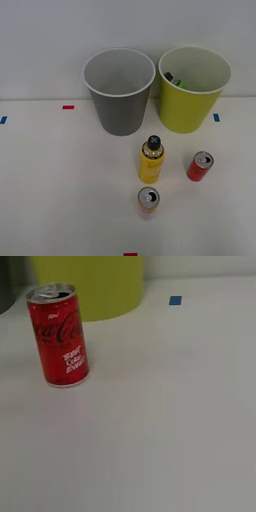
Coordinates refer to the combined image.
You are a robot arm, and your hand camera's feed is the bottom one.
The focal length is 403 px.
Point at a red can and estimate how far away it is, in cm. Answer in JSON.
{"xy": [61, 336], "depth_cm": 41.5}
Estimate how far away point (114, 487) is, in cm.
32.3
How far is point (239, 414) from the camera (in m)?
0.387
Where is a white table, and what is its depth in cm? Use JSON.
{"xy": [202, 441], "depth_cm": 36.0}
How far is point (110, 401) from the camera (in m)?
0.421
